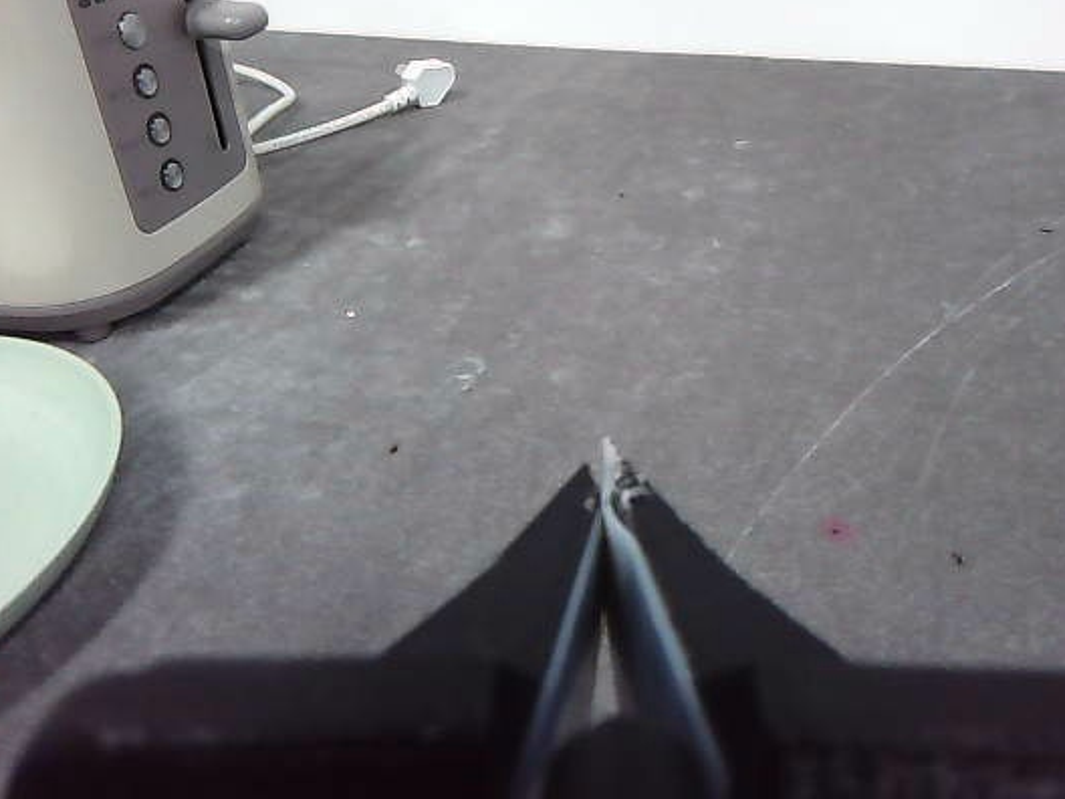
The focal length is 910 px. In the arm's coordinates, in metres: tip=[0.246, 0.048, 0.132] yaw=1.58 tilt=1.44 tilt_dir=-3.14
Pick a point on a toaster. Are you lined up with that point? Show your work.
Toaster: at (87, 95)
Where the gripper would land if lowered vertically: below the image
Gap right in the image ≈ -0.199 m
Gap up in the image ≈ 0.246 m
Image right, in the arm's axes = (cos(yaw), sin(yaw)) = (cos(1.58), sin(1.58)) = (-0.009, 1.000)
Image up, in the arm's axes = (-sin(yaw), cos(yaw)) = (-1.000, -0.009)
Move = gap right · image right + gap up · image up = -0.199 · (-0.009, 1.000) + 0.246 · (-1.000, -0.009) = (-0.244, -0.201) m
New position = tip + move = (0.246, 0.048) + (-0.244, -0.201) = (0.002, -0.153) m
Length of the move = √((-0.244)² + (-0.201)²) = 0.316 m
Lined up (within 0.02 m)? 0.316 ≥ 0.02, so no
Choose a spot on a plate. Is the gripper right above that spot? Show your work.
Plate: at (7, 477)
Where the gripper would land if lowered vertically: below the image
Gap right in the image ≈ -0.199 m
Gap up in the image ≈ 0.140 m
Image right, in the arm's axes = (cos(yaw), sin(yaw)) = (cos(1.58), sin(1.58)) = (-0.009, 1.000)
Image up, in the arm's axes = (-sin(yaw), cos(yaw)) = (-1.000, -0.009)
Move = gap right · image right + gap up · image up = -0.199 · (-0.009, 1.000) + 0.140 · (-1.000, -0.009) = (-0.138, -0.200) m
New position = tip + move = (0.246, 0.048) + (-0.138, -0.200) = (0.108, -0.152) m
Length of the move = √((-0.138)² + (-0.200)²) = 0.243 m
Lined up (within 0.02 m)? 0.243 ≥ 0.02, so no
